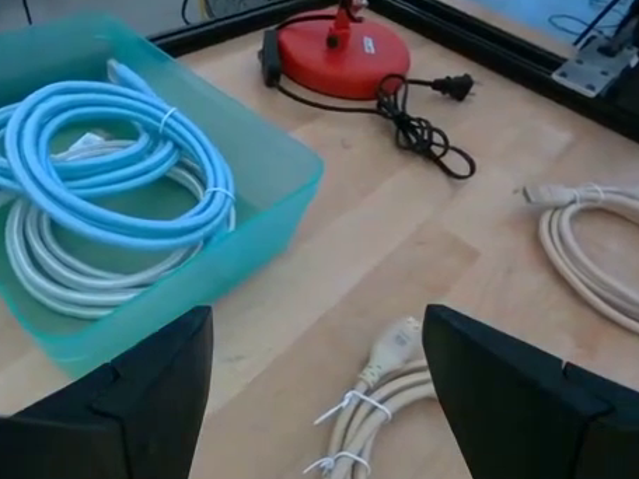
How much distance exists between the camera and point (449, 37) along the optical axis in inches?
23.14

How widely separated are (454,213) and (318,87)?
0.186 meters

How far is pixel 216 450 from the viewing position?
22.3cm

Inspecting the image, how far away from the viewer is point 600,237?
39.7 centimetres

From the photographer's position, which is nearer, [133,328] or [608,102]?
[133,328]

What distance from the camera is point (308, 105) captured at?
44.4cm

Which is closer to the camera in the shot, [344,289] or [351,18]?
[344,289]

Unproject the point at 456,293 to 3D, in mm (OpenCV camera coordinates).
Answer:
(93, 37, 325)

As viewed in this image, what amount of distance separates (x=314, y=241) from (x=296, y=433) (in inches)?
5.38

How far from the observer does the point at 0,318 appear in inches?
9.49

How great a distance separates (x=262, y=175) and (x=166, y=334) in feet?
0.763

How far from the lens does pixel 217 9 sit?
218.7 centimetres

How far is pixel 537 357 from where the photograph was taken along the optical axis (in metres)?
0.081

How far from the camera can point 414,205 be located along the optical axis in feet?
1.239

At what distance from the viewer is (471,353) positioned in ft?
0.290

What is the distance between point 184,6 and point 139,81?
7.733 ft

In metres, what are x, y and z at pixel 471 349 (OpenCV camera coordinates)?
(0.028, 0.021, 0.088)

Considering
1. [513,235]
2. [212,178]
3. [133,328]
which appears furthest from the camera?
[513,235]

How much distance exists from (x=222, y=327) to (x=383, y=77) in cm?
31.0

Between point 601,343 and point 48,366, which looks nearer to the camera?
point 48,366

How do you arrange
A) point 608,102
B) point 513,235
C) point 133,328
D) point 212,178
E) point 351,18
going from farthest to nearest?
1. point 608,102
2. point 351,18
3. point 513,235
4. point 212,178
5. point 133,328

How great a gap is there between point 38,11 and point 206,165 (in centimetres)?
253.3

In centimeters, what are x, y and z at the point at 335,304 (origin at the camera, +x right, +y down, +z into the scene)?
(1.0, 4.2, 29.7)
